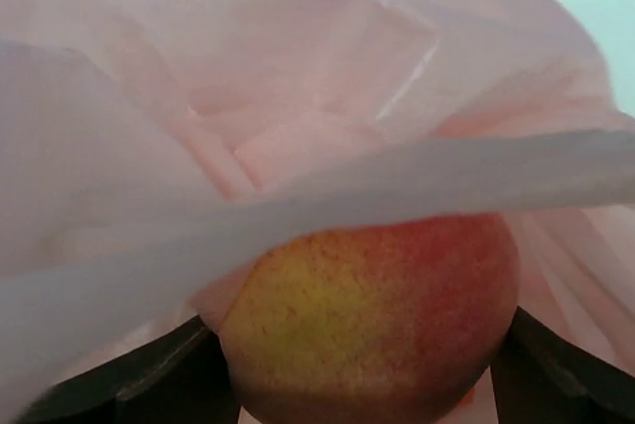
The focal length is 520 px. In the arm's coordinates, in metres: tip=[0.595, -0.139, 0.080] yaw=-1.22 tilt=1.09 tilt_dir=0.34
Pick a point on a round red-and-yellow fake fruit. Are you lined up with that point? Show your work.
Round red-and-yellow fake fruit: pixel (370, 321)
Spot straight below the gripper: (371, 308)
Gap right in the image ≈ 0.001 m
Gap up in the image ≈ -0.008 m
Image right, in the arm's axes = (cos(yaw), sin(yaw)) = (cos(-1.22), sin(-1.22)) = (0.344, -0.939)
Image up, in the arm's axes = (-sin(yaw), cos(yaw)) = (0.939, 0.344)
Move = gap right · image right + gap up · image up = 0.001 · (0.344, -0.939) + (-0.008) · (0.939, 0.344) = (-0.007, -0.004) m
New position = tip + move = (0.595, -0.139) + (-0.007, -0.004) = (0.588, -0.143) m
Distance to move = √((-0.007)² + (-0.004)²) = 0.008 m
Lined up (within 0.02 m)? 0.008 < 0.02, so yes
